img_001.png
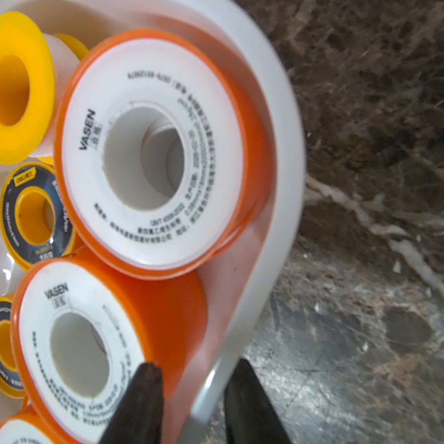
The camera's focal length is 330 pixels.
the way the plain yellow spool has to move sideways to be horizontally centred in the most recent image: right.
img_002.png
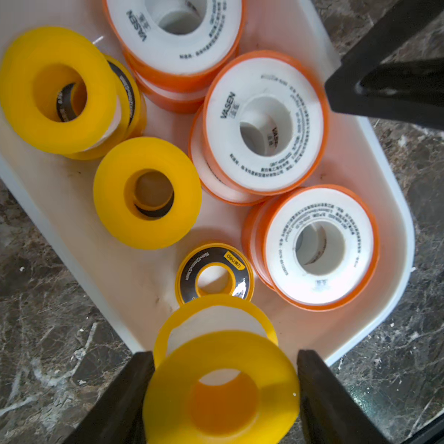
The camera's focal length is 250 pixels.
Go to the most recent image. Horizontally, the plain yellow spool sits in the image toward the left.
